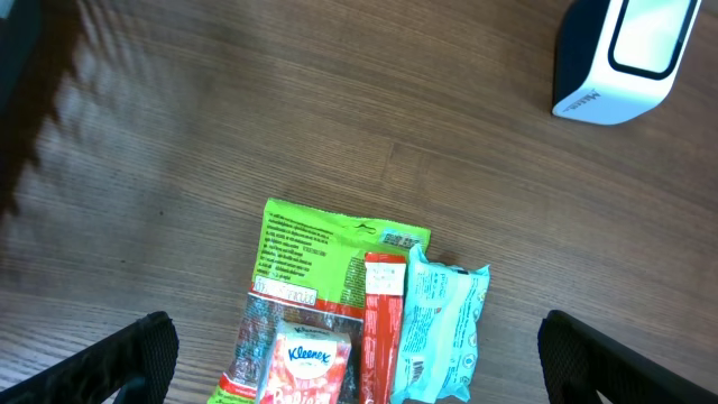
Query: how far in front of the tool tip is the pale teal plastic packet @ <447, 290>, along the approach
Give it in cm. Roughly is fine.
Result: 16 centimeters more.
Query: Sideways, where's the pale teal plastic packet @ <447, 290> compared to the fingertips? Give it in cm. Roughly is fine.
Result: It's 7 centimeters to the right.
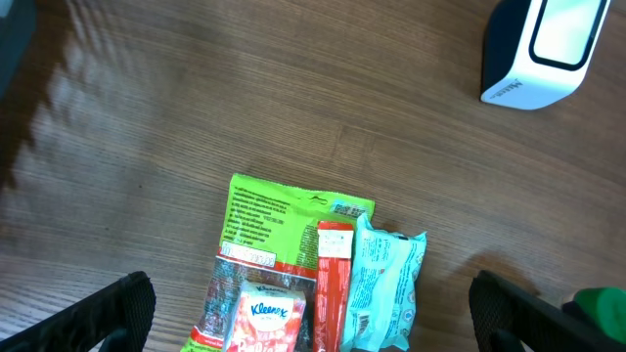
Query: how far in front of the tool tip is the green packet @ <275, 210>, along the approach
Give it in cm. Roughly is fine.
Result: 17 centimeters more.
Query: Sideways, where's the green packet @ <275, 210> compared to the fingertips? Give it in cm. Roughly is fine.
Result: It's 3 centimeters to the left.
